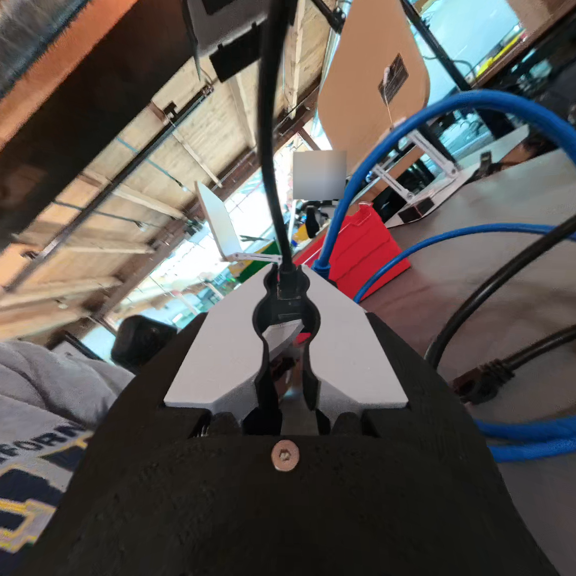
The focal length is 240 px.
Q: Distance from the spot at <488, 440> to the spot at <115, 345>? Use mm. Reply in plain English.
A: It comes to 267 mm.
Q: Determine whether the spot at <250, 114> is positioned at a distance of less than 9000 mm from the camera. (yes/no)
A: Yes.
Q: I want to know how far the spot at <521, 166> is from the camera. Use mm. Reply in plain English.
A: The camera is 329 mm from the spot at <521, 166>.
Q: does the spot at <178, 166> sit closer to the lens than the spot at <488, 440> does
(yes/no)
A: No.
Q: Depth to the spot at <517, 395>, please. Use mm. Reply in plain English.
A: That's 123 mm.
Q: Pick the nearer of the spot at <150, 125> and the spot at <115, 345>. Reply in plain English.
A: The spot at <115, 345> is nearer.
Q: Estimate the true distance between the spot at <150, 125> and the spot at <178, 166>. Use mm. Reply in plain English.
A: Close to 1249 mm.
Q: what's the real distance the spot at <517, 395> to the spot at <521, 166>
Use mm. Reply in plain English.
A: Approximately 362 mm.
